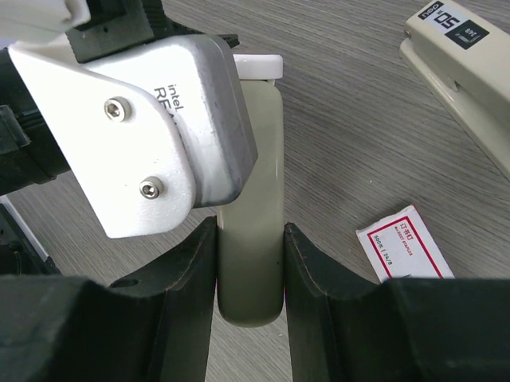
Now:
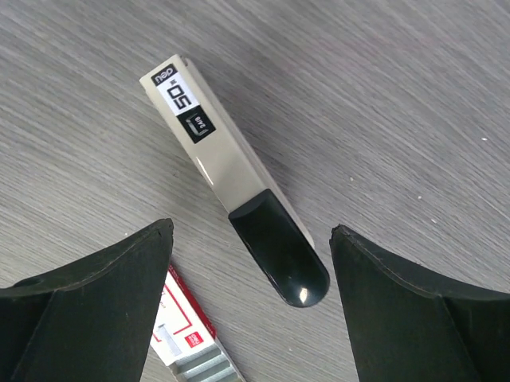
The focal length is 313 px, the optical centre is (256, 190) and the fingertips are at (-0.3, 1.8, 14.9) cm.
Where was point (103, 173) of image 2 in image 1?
[355, 126]
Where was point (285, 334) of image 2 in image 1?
out of view
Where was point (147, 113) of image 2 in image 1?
[398, 72]
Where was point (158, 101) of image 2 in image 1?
[425, 29]
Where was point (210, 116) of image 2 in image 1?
[482, 24]
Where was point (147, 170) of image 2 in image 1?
[395, 120]
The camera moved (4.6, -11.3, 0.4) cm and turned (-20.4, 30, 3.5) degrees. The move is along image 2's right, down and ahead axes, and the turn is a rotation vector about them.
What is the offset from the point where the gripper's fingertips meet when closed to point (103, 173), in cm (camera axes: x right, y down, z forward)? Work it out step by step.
In image 1: (355, 126)
Lens distortion: small
Corrected for the turn = (355, 126) rotated by (20.4, -30, -3.5) degrees = (179, -6)
Disparity in y = -6 − 173 = -179 px
Pixels from centre = -6 − 190 = -196 px
Depth = (focal length × move down − pixels from centre × move ahead) ÷ disparity = (313 × (-11.3) − (-196) × 0.4) ÷ (-179) = (-3536.9 − (-78.4)) ÷ (-179) = -3458.5 ÷ (-179) = 19.3 cm
Right of the camera = (x − centre x) × depth ÷ focal length = (103 − 256) × 19.3 ÷ 313 = -9.4 cm
Down from the camera = (y − centre y) × depth ÷ focal length = (173 − 190) × 19.3 ÷ 313 = -1.0 cm
From the fingertips = (right, down, depth) − fingertips = (-9.4, -1.0, 19.3) − (-0.3, 1.8, 14.9) = (-9.1, -2.8, 4.4) cm
Between the fingers? no
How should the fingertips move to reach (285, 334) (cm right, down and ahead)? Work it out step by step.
In image 1: out of view, so can't triangulate
Estimated depth ≈ 23.0 cm
Right of the camera = (x − centre x) × depth ÷ focal length = (285 − 256) × 23.0 ÷ 313 = 2.1 cm
Down from the camera = (y − centre y) × depth ÷ focal length = (334 − 190) × 23.0 ÷ 313 = 10.6 cm
From the fingertips = (right, down, depth) − fingertips = (2.1, 10.6, 23.0) − (-0.3, 1.8, 14.9) = (2.4, 8.8, 8.1) cm
Between the fingers? no
